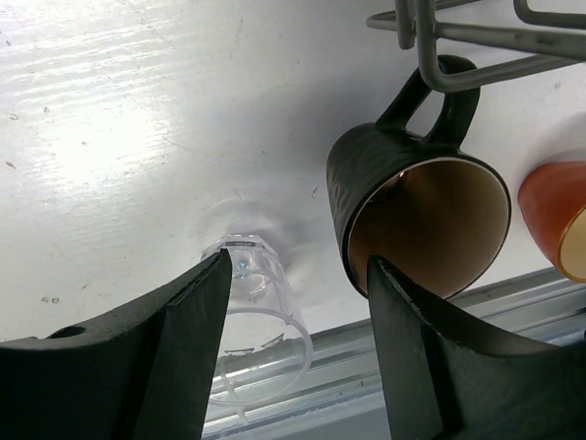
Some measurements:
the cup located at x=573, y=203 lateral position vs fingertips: 137mm right.
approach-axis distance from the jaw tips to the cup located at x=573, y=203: 48mm.
